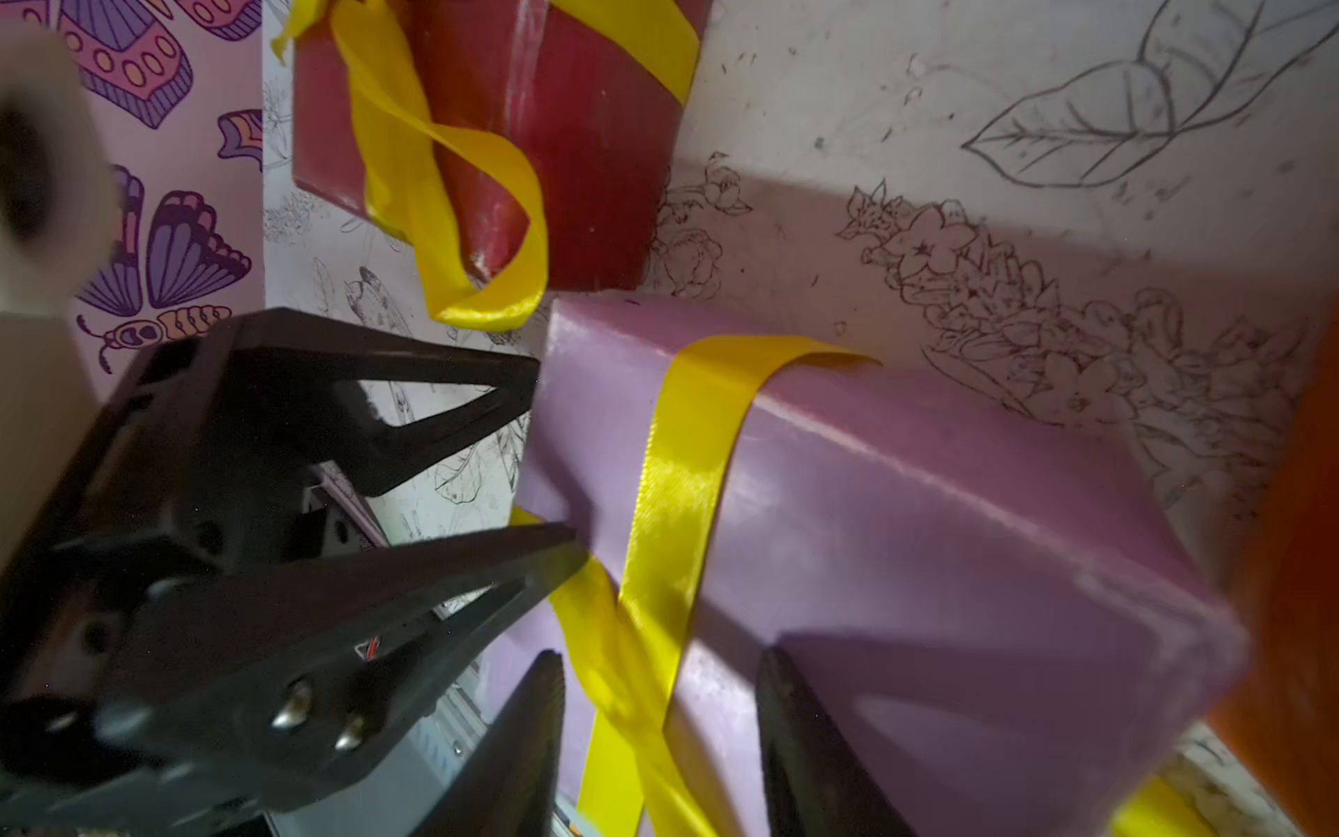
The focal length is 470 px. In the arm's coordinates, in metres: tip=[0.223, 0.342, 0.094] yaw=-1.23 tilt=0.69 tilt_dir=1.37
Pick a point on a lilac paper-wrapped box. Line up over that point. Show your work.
Lilac paper-wrapped box: at (946, 547)
Where the gripper would land: (687, 652)
Offset right in the image ~ 0.046 m
Offset up in the image ~ 0.033 m
Image right, in the arm's axes = (cos(yaw), sin(yaw)) = (cos(-1.23), sin(-1.23)) = (0.334, -0.942)
Image up, in the arm's axes = (-sin(yaw), cos(yaw)) = (0.942, 0.334)
Move = offset right * image right + offset up * image up = 0.046 * (0.334, -0.942) + 0.033 * (0.942, 0.334) = (0.046, -0.032) m
Target = tip + move = (0.223, 0.342) + (0.046, -0.032) = (0.269, 0.310) m
Length of the move = sqrt(0.046**2 + (-0.032)**2) = 0.056 m
Lined up to begin with (within 0.02 m)? 0.056 >= 0.02, so no
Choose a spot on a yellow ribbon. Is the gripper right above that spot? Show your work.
Yellow ribbon: at (397, 132)
Where the gripper would land: (687, 652)
Offset right in the image ~ -0.088 m
Offset up in the image ~ 0.115 m
Image right, in the arm's axes = (cos(yaw), sin(yaw)) = (cos(-1.23), sin(-1.23)) = (0.334, -0.942)
Image up, in the arm's axes = (-sin(yaw), cos(yaw)) = (0.942, 0.334)
Move = offset right * image right + offset up * image up = -0.088 * (0.334, -0.942) + 0.115 * (0.942, 0.334) = (0.079, 0.121) m
Target = tip + move = (0.223, 0.342) + (0.079, 0.121) = (0.302, 0.463) m
Length of the move = sqrt(0.079**2 + 0.121**2) = 0.145 m
Lined up (within 0.02 m)? 0.145 >= 0.02, so no
